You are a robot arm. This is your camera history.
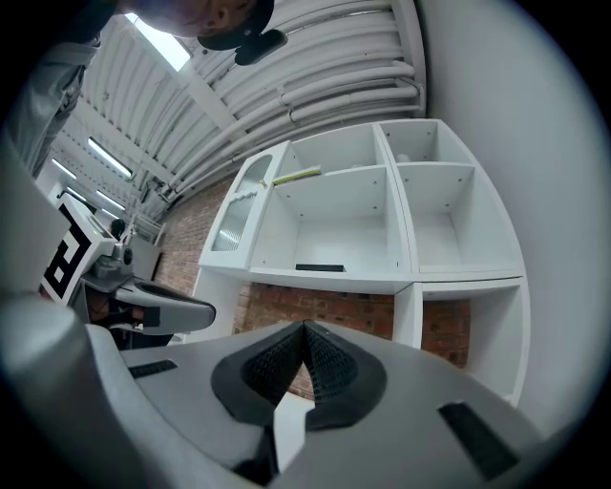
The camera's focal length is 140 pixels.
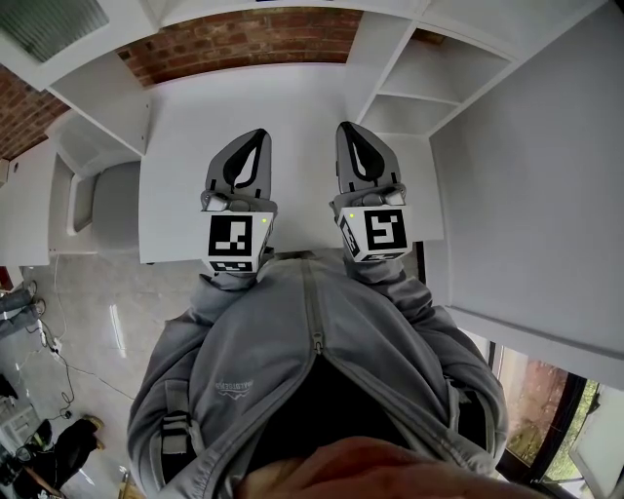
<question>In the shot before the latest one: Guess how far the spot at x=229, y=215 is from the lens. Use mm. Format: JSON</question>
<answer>{"result_mm": 550}</answer>
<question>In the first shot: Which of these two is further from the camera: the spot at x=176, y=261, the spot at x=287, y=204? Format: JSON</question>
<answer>{"result": "spot at x=176, y=261"}</answer>
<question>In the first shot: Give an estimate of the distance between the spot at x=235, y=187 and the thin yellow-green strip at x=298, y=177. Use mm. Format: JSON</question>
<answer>{"result_mm": 360}</answer>
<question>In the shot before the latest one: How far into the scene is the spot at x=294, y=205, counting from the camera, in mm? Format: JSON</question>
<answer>{"result_mm": 591}</answer>
